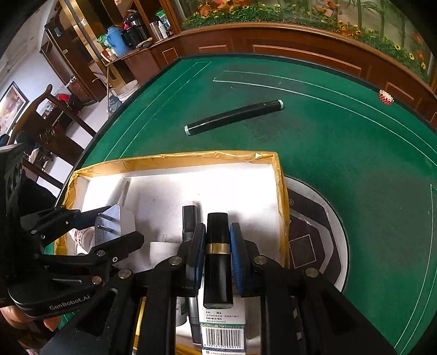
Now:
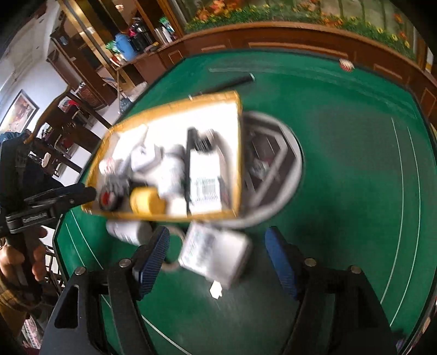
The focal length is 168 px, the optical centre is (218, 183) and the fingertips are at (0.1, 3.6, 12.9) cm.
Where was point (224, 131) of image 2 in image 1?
[252, 216]
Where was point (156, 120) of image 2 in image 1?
[140, 171]
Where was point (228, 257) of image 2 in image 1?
out of view
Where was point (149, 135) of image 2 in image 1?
[129, 191]
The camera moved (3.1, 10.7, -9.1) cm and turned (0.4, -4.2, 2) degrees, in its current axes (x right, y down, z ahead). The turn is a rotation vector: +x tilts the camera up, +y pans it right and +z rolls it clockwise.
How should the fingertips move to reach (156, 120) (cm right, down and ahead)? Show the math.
In image 1: (140, 171)
Lens distortion: too large to triangulate
Depth by eye ≈ 28.2 cm
Right of the camera ≈ -11.5 cm
Down from the camera ≈ -11.8 cm
From the fingertips = (right, down, depth) − fingertips = (-11.5, -11.8, 28.2) − (0.1, 3.6, 12.9) = (-11.6, -15.4, 15.3) cm
Would the fingertips close on that exact spot? no
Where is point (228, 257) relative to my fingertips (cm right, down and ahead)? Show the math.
In image 1: out of view, so can't triangulate
Depth by eye ≈ 13.2 cm
Right of the camera ≈ 0.9 cm
Down from the camera ≈ 6.3 cm
From the fingertips = (right, down, depth) − fingertips = (0.9, 6.3, 13.2) − (0.1, 3.6, 12.9) = (0.8, 2.7, 0.3) cm
Would the fingertips close on that exact spot? no
